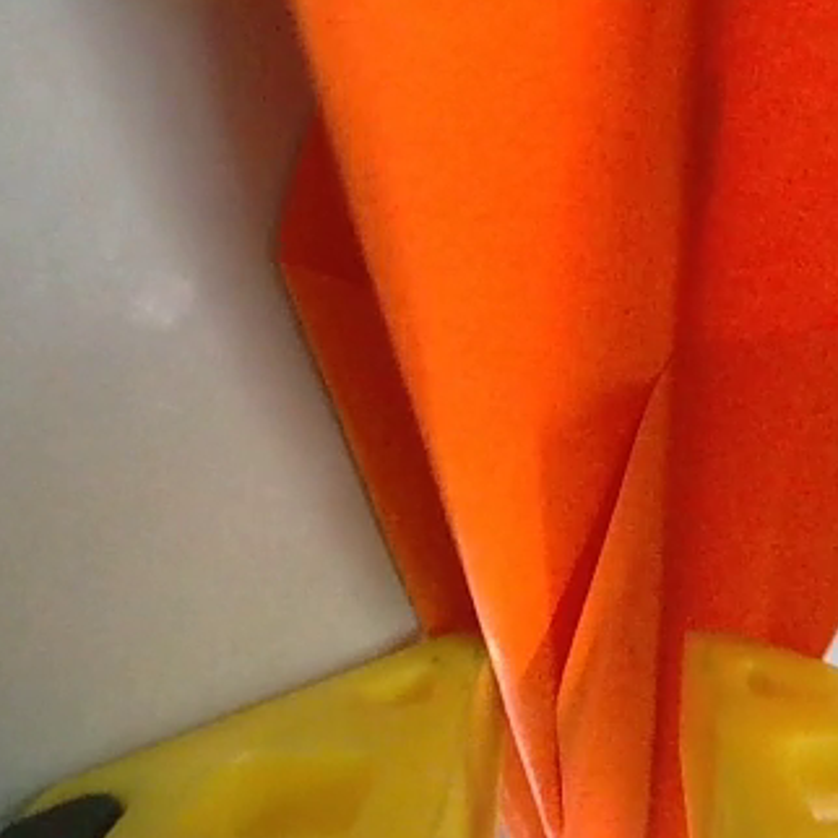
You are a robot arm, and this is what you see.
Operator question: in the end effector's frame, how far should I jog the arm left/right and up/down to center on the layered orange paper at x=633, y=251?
right by 0.3 centimeters, up by 4.1 centimeters
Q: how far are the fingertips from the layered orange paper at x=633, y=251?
~4.1 centimeters
